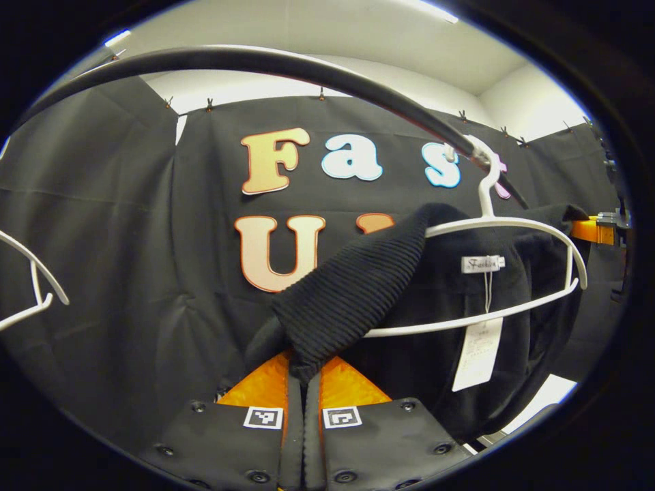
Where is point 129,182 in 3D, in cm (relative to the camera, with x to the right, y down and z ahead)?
(-63.7, -24.2, 46.2)

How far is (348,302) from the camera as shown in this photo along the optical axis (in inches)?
4.59

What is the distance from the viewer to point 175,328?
0.63 meters

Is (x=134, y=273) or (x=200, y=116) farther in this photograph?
(x=200, y=116)

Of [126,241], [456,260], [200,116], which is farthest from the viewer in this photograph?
[200,116]

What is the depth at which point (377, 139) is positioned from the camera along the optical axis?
2.676ft

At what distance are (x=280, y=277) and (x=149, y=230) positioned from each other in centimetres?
52.2

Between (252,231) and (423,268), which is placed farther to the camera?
(252,231)

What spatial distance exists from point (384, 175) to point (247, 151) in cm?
56.6

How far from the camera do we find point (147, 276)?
21.45 inches

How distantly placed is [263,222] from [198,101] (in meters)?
0.92

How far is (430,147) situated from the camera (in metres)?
0.79

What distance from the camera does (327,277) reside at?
13.0 centimetres

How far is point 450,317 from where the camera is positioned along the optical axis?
0.14 m

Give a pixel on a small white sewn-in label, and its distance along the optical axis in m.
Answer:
(481, 264), 0.144 m

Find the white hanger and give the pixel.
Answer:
(522,273)

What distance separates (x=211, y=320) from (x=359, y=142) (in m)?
1.03

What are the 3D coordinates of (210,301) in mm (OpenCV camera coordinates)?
(-462, 258, 753)

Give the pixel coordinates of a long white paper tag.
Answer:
(478, 354)

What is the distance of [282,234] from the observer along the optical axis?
0.76 meters

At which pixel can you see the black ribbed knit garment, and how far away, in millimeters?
[358,287], 120 millimeters
